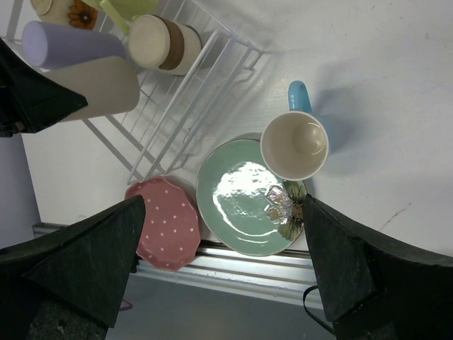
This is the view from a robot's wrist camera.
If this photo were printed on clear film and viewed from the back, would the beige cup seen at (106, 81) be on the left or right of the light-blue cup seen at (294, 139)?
Right.
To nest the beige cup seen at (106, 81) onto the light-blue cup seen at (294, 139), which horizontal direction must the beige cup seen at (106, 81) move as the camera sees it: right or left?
Right.
